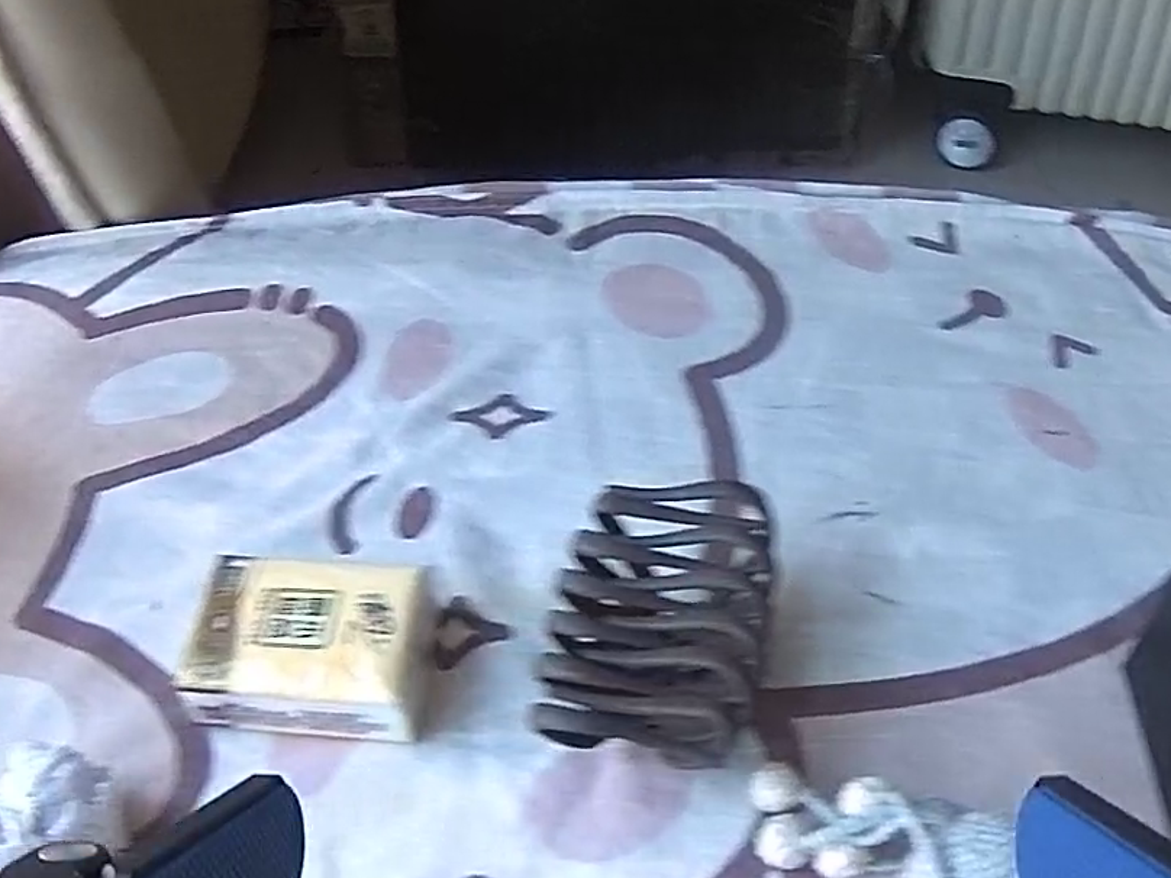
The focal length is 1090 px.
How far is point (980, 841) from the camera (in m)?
0.260
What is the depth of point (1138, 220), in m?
0.514
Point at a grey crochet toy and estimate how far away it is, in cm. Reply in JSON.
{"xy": [34, 790], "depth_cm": 26.6}
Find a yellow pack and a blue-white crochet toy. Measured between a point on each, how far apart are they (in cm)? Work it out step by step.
Yellow pack: pixel (309, 645), depth ≈ 31.5 cm
Blue-white crochet toy: pixel (954, 870), depth ≈ 25.7 cm
Gap in the image plane ≈ 18.7 cm
Depth gap = 31.5 - 25.7 = 5.8 cm
Total distance = sqrt(gap in the image plane^2 + depth gap^2) = sqrt(18.7^2 + 5.8^2) = 19.6 cm
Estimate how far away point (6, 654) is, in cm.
34.0
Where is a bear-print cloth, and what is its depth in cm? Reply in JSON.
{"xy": [809, 406], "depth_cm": 42.5}
